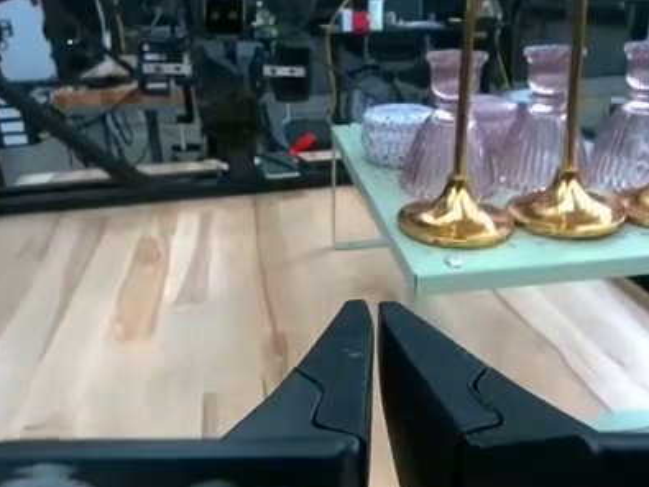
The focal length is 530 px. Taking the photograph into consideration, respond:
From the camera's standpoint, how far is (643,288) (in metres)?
0.497

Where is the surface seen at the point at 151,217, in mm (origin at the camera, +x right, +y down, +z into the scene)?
(-221, -33, 691)

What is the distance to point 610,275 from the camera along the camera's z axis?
279mm

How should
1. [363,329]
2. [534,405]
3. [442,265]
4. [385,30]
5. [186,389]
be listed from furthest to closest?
[385,30], [186,389], [442,265], [363,329], [534,405]

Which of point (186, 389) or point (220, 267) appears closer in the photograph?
point (186, 389)

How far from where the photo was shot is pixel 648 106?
13.49 inches

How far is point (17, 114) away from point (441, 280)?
66.3cm

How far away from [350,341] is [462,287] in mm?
196

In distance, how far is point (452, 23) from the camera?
3.895 m

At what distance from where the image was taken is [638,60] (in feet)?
1.138

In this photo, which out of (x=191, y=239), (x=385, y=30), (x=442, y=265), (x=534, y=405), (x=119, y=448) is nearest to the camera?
(x=119, y=448)

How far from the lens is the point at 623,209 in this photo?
311 mm

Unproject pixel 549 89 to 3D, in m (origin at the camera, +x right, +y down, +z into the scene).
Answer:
(0.151, -0.103, 0.354)

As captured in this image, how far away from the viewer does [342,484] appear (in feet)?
0.112

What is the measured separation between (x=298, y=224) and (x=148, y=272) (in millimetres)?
186

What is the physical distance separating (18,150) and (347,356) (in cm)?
79.5

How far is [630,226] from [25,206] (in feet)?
2.316

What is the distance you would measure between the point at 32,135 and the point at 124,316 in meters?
0.385

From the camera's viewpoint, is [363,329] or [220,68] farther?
[220,68]

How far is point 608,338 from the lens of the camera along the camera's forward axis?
433mm

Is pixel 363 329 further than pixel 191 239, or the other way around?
pixel 191 239

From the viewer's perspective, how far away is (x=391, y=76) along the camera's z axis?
3.912 m

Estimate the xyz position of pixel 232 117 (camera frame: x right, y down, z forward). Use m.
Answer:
(-0.122, -0.167, 0.713)
